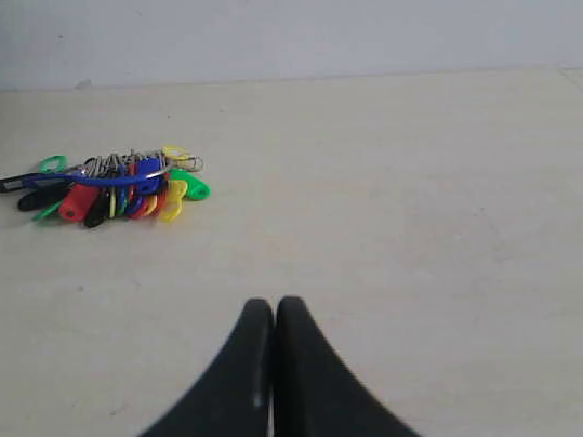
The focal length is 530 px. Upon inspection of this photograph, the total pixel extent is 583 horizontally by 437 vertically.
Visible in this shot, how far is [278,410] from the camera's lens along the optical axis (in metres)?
0.10

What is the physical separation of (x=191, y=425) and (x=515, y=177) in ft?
1.50

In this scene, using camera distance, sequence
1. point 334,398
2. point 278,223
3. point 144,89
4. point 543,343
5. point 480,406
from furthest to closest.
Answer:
1. point 144,89
2. point 278,223
3. point 543,343
4. point 480,406
5. point 334,398

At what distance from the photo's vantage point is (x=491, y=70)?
0.66 m

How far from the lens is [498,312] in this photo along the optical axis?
1.147ft

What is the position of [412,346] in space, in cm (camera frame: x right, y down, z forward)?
(7.3, 7.7, 32.9)

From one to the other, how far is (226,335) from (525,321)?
0.614 feet

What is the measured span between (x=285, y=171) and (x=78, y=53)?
325 mm

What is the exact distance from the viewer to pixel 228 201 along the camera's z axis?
0.46 m

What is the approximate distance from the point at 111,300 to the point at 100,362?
2.09 inches

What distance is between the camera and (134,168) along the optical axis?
18.05 inches

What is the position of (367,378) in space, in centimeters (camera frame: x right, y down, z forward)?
(4.3, 9.1, 31.2)

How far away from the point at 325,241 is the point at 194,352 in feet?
0.43

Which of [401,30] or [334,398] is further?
[401,30]

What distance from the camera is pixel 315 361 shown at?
0.09 meters

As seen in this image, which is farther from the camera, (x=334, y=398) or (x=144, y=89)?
(x=144, y=89)

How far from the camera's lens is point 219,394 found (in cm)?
7.9

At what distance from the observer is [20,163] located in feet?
1.69

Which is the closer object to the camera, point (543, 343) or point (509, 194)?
point (543, 343)

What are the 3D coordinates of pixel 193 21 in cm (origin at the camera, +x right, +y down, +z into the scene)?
(-11.5, -23.0, 61.2)

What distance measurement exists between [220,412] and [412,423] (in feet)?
0.79

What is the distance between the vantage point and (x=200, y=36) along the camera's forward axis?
0.62 meters

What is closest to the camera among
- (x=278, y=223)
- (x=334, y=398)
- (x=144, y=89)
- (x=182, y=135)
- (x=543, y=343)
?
(x=334, y=398)
